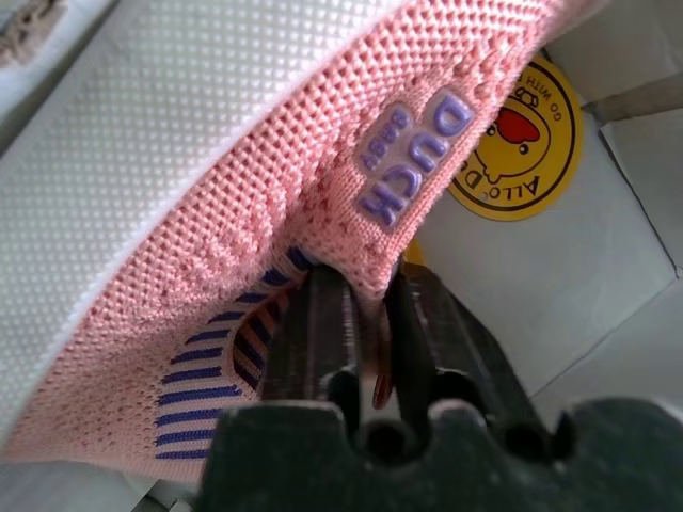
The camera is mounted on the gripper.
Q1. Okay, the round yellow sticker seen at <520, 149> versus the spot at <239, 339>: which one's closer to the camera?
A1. The spot at <239, 339>.

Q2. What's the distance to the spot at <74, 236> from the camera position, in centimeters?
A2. Roughly 6.3 centimeters.

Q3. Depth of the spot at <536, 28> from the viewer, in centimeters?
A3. Roughly 7.0 centimeters.

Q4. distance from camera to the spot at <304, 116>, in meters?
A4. Roughly 0.064 meters.

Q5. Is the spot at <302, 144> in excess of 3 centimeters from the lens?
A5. Yes.

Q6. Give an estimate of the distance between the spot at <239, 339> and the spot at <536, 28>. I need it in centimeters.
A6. Roughly 8.4 centimeters.

